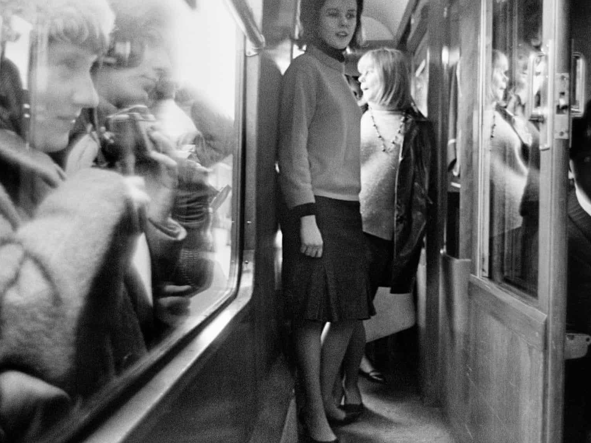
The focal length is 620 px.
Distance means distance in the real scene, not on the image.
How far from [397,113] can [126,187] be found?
8.30 feet

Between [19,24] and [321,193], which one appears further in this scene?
[321,193]

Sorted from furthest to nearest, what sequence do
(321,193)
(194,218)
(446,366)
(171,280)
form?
(446,366)
(321,193)
(194,218)
(171,280)

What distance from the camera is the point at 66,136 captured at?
66 cm

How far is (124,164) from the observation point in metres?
0.83

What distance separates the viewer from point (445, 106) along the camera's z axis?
3.02 meters

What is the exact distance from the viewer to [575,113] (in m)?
1.30

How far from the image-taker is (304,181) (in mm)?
2202

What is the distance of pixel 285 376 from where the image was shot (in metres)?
2.50

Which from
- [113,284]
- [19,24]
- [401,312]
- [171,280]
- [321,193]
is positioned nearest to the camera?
[19,24]

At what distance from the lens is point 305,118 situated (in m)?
2.25

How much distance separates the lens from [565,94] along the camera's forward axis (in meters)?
1.31

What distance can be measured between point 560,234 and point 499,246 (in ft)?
2.12

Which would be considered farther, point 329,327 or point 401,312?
point 401,312

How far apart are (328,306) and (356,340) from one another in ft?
2.29

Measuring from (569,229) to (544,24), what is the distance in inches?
21.9

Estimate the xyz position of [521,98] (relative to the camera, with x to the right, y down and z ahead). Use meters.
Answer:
(0.64, -0.35, 1.74)

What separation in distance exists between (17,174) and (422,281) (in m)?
3.16

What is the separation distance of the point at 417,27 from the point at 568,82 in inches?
117

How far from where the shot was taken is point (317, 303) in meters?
2.31

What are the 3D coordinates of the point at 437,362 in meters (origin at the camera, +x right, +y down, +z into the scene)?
(0.71, 0.70, 3.04)

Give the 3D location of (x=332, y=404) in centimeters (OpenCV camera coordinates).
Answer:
(16, 81, 274)

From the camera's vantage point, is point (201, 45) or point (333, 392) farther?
point (333, 392)
